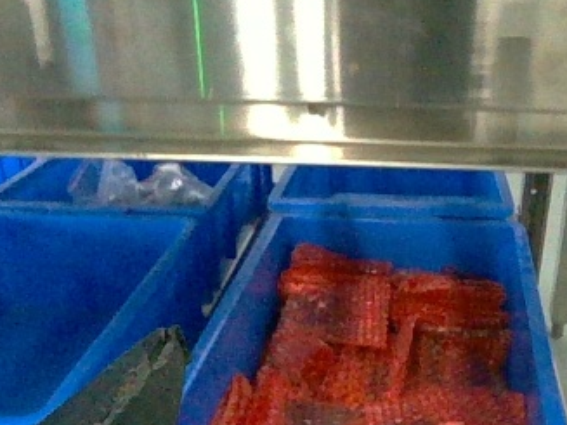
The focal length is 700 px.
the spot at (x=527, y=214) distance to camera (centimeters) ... 121.4
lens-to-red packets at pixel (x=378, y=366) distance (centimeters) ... 81.0
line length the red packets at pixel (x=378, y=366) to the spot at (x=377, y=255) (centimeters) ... 20.5
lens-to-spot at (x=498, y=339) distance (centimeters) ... 84.6
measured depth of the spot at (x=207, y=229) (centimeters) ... 101.9
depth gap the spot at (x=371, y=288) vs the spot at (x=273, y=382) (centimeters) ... 16.7
